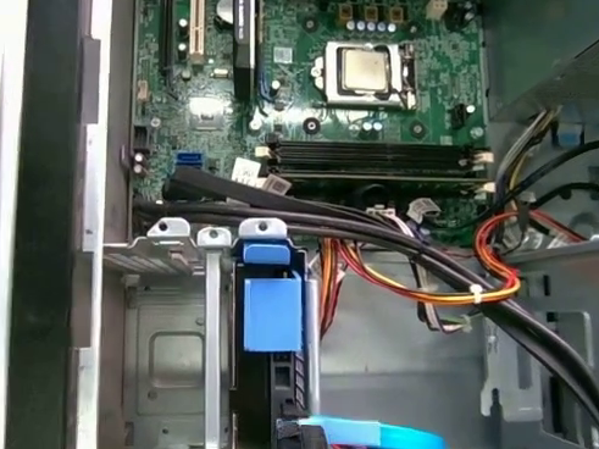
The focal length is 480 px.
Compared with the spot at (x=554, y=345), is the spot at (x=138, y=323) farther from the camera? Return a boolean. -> True
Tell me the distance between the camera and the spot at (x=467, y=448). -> 0.328 metres.
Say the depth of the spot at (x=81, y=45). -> 0.165 metres.
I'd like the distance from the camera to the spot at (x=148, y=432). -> 0.298 metres.
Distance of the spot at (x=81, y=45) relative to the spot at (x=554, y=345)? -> 0.238 metres.
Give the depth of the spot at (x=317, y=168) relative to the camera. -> 0.323 metres.
